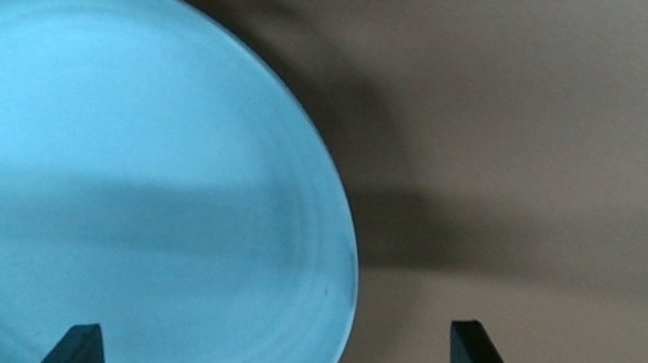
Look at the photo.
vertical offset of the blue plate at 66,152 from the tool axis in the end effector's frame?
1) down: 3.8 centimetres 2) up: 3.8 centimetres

2

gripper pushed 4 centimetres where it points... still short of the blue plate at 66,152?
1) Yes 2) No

1

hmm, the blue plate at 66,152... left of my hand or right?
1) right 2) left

2

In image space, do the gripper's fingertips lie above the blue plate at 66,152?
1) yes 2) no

2

